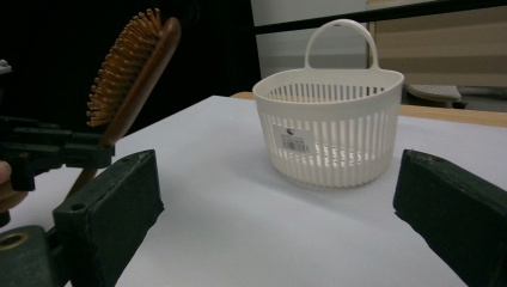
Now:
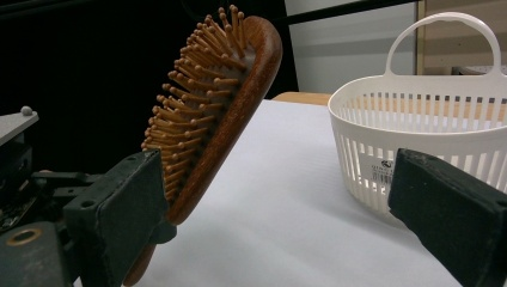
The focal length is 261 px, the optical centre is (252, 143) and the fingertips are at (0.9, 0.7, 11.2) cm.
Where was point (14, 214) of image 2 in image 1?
out of view
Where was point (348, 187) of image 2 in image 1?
[271, 160]
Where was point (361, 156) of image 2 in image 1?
[274, 127]
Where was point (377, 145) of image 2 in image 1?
[282, 115]
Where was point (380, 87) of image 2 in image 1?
[302, 79]
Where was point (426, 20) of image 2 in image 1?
[328, 25]
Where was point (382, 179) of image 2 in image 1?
[288, 146]
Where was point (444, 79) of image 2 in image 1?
[344, 72]
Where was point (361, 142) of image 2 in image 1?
[272, 115]
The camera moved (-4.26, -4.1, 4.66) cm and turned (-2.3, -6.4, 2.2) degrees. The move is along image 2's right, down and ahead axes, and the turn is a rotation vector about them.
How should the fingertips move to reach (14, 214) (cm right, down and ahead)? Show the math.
In image 1: out of view, so can't triangulate
Depth ~ 16.9 cm
Right of the camera ~ -15.6 cm
Down from the camera ~ 4.7 cm
From the fingertips = (right, down, depth) - fingertips = (-15.6, 4.7, 16.9) - (0.9, 0.7, 11.2) = (-16.5, 4.0, 5.7) cm
Between the fingers? no
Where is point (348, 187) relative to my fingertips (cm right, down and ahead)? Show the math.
In image 1: (271, 160)
Lens distortion: small
With the camera's turn undone = (271, 160) rotated by (2.3, 6.4, -2.2) degrees = (301, 148)
Parallax in x = 301 - 348 = -47 px
Pixels from centre = 301 - 252 = 49 px
Depth = (focal length * move right - pixels from centre * move ahead) / parallax = (261 * (-4.26) - 49 * 4.66) / (-47) = (-1111.86 - 228.34) / (-47) = -1340.2 / (-47) = 28.5 cm
Right of the camera = (x - centre x) * depth / focal length = (348 - 252) * 28.5 / 261 = 10.5 cm
Down from the camera = (y - centre y) * depth / focal length = (187 - 143) * 28.5 / 261 = 4.8 cm
From the fingertips = (right, down, depth) - fingertips = (10.5, 4.8, 28.5) - (0.9, 0.7, 11.2) = (9.6, 4.1, 17.3) cm
Between the fingers? no
